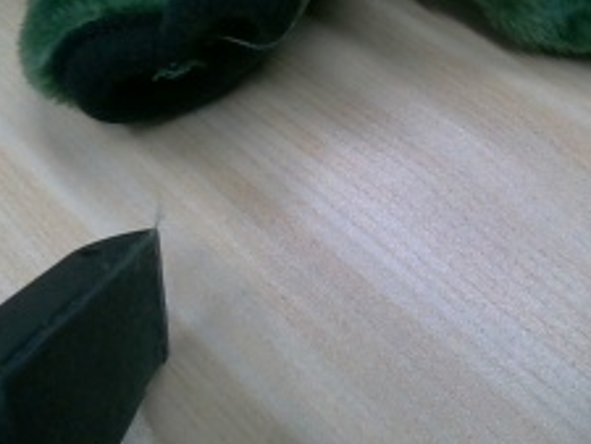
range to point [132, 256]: 0.076 meters
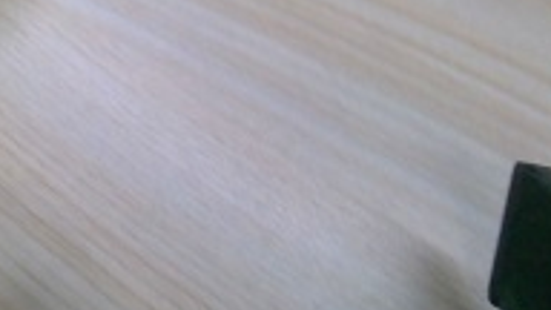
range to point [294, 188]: 0.118 meters
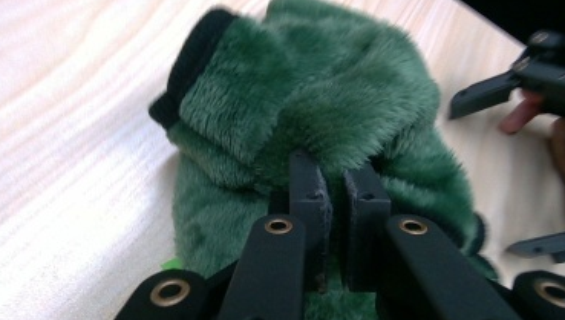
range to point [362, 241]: 0.079 meters
